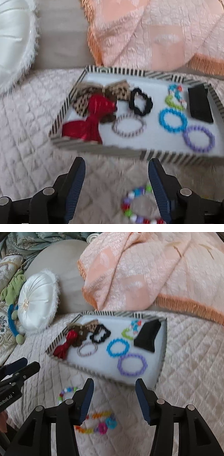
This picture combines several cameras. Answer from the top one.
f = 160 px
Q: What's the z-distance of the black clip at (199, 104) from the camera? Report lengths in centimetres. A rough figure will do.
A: approx. 30 cm
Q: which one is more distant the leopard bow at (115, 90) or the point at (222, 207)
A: the leopard bow at (115, 90)
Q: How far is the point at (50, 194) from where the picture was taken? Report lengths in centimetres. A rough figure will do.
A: approx. 7 cm
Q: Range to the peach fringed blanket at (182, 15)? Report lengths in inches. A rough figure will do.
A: approx. 14 in
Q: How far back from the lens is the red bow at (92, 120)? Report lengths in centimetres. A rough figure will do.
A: approx. 26 cm
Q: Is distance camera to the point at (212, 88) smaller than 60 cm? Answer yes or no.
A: yes
